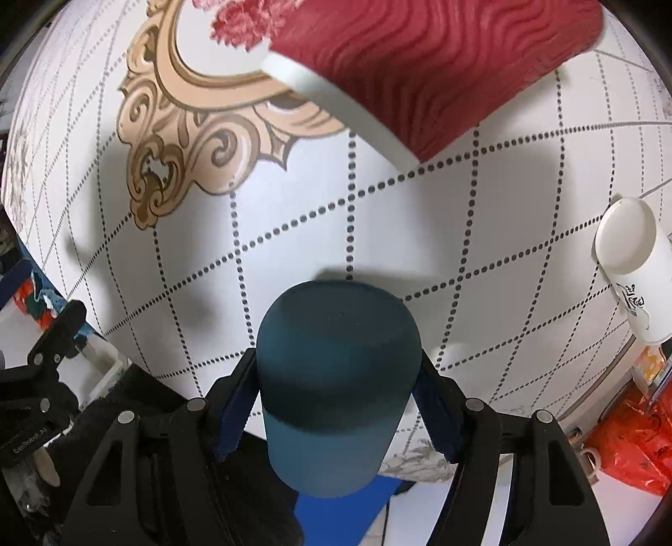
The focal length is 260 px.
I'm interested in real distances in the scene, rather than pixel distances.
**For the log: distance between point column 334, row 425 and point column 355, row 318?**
Approximately 1.6 inches

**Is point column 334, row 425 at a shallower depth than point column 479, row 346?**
Yes

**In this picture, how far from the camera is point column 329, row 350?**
Approximately 3.2 inches

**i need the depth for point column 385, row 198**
Approximately 4.8 inches

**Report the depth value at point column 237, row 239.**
Approximately 5.5 inches

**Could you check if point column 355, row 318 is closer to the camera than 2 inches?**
No

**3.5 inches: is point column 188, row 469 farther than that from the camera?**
No

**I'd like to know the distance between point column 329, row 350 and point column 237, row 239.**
Approximately 3.6 inches

